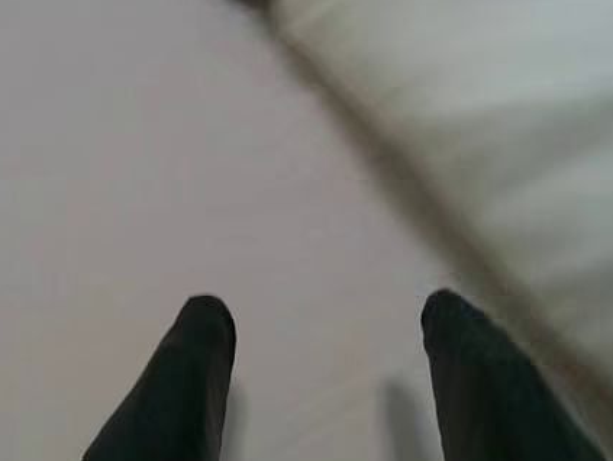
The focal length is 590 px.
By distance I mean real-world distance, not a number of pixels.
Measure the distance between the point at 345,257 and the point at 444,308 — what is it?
0.064m

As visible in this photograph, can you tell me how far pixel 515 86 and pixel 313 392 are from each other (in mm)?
88

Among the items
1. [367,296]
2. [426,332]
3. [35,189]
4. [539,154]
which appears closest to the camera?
[426,332]

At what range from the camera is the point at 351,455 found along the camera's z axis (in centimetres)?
12.9

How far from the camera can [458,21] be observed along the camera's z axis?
0.552 feet

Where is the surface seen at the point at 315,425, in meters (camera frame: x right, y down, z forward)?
(0.002, 0.044, 0.133)

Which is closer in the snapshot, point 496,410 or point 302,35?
point 496,410

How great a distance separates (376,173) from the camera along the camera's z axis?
185mm

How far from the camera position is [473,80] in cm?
15.4

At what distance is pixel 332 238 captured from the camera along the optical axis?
17.0cm

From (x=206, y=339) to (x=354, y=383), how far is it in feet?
0.200

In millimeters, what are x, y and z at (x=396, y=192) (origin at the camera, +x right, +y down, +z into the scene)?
(27, -11, 180)

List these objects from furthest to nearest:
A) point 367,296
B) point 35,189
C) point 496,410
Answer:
point 35,189, point 367,296, point 496,410

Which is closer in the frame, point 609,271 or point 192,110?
point 609,271

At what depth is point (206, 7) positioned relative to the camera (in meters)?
0.261

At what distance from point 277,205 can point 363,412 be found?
71 millimetres

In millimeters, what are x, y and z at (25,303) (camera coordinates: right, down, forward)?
(-78, 20, 159)

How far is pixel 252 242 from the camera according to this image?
17.1 centimetres

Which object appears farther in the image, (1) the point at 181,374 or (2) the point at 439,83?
(2) the point at 439,83

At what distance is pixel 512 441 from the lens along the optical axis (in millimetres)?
68

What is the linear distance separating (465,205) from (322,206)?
4.7cm

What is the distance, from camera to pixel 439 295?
0.110 m
